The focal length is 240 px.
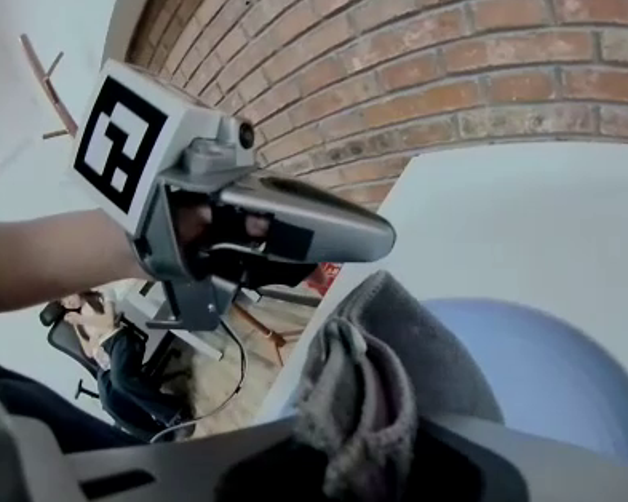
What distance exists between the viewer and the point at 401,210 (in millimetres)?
350

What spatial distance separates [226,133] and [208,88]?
0.69 metres

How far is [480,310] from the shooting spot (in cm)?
14.0

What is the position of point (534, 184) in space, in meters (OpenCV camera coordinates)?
(0.286, -0.102, 0.240)

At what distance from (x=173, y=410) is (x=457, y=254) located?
1.94 m

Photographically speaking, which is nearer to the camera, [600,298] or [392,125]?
[600,298]

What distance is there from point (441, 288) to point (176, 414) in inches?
75.26

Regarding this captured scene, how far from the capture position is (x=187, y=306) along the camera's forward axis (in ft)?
0.53

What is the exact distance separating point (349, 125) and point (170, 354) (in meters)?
2.66

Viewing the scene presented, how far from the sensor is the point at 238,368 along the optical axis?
1.57 metres

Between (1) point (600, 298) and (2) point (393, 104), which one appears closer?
(1) point (600, 298)

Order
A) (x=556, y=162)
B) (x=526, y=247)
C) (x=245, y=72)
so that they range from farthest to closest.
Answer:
(x=245, y=72)
(x=556, y=162)
(x=526, y=247)

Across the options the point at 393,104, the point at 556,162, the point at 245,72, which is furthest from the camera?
the point at 245,72

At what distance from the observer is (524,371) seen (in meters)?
0.11

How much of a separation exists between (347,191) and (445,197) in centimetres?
35.8

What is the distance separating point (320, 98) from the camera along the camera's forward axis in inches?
19.74

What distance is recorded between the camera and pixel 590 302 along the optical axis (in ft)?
0.38

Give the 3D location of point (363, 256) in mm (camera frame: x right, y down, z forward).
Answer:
(30, 3, 145)

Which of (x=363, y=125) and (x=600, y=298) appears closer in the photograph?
(x=600, y=298)

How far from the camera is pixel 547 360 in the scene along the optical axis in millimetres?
99

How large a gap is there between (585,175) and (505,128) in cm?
16.7

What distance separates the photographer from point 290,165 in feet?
2.32

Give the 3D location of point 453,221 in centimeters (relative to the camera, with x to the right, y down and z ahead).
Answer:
(17.5, -4.3, 27.8)
